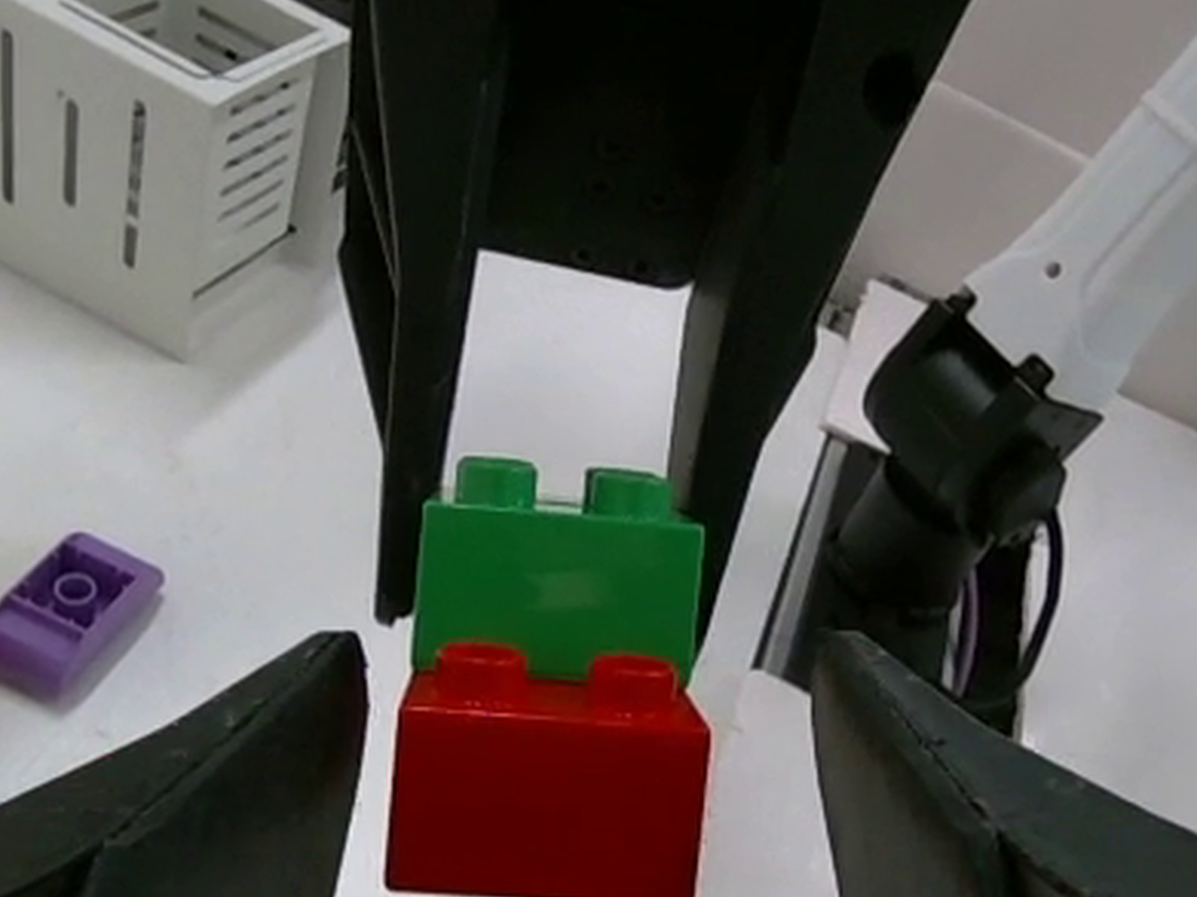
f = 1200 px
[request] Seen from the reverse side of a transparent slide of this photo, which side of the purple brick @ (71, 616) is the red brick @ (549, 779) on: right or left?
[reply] left
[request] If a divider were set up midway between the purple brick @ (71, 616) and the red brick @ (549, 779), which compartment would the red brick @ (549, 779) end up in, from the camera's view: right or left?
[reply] right
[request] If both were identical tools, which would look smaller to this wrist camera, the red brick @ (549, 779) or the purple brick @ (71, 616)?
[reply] the purple brick
